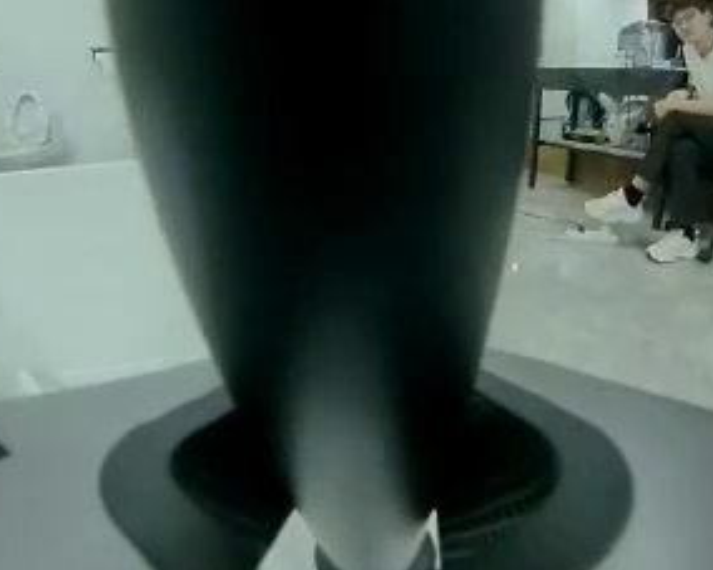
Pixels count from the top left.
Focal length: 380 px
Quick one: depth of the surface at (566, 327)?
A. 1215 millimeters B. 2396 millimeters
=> A. 1215 millimeters
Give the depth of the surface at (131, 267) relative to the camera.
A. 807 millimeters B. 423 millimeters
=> A. 807 millimeters
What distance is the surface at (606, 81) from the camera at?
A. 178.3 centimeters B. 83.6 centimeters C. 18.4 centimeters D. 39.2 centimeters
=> A. 178.3 centimeters
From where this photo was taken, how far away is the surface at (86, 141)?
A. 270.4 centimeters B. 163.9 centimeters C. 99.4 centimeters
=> A. 270.4 centimeters
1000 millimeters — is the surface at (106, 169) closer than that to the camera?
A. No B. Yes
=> B. Yes
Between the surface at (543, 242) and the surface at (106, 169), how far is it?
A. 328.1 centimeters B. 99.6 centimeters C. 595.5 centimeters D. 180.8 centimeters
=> D. 180.8 centimeters
